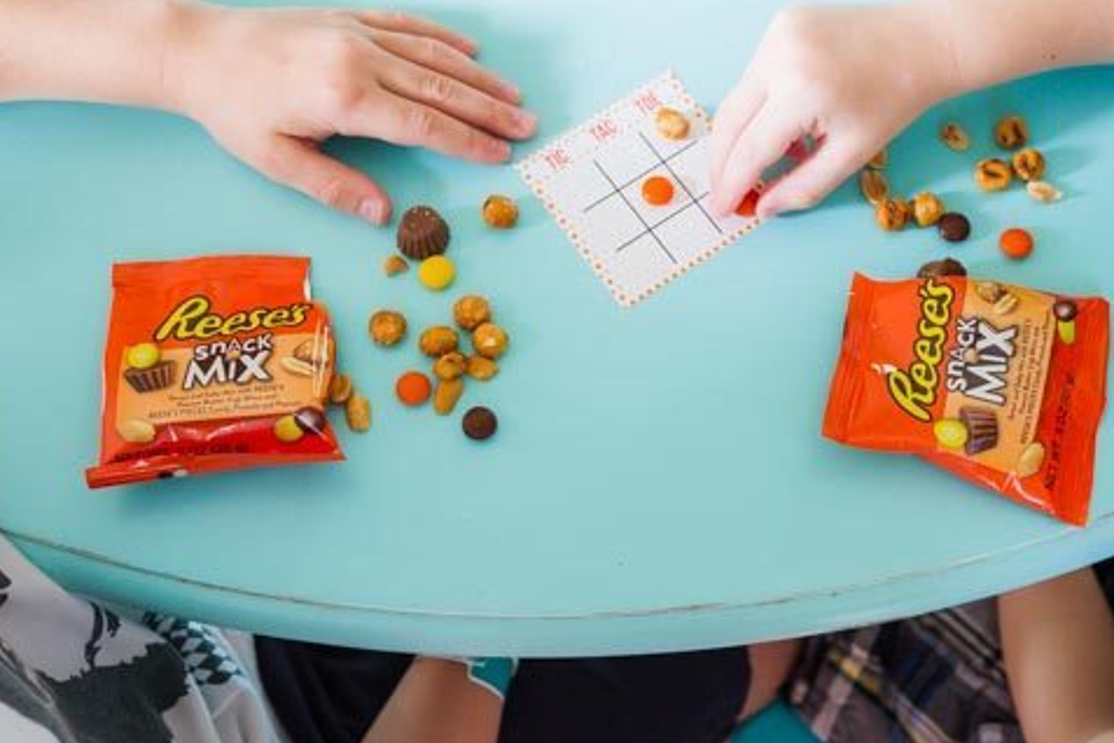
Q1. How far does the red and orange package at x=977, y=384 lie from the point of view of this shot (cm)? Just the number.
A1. 84.6

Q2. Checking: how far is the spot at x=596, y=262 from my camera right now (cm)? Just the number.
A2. 87.8

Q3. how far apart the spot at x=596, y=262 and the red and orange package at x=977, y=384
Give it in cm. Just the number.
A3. 17.8

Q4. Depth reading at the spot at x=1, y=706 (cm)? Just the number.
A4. 76.4

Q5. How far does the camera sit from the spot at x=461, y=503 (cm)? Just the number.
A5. 82.6

